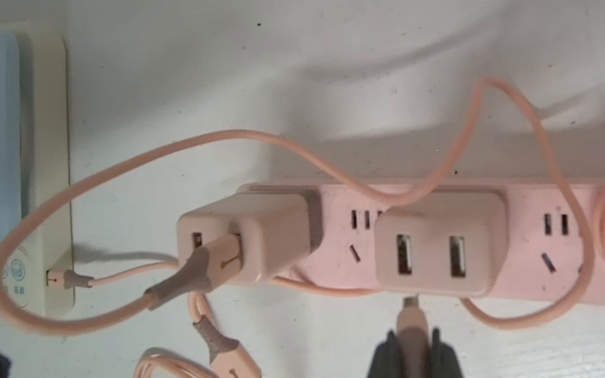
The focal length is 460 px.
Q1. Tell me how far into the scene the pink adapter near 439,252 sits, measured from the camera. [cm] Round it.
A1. The depth is 15 cm.

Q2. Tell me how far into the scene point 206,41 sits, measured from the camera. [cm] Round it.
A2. The depth is 28 cm.

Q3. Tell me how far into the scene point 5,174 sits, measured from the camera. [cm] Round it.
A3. The depth is 32 cm.

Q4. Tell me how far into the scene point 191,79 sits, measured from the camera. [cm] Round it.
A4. The depth is 29 cm.

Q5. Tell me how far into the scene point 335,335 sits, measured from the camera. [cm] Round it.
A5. The depth is 26 cm.

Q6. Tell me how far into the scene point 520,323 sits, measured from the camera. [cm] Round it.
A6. The depth is 20 cm.

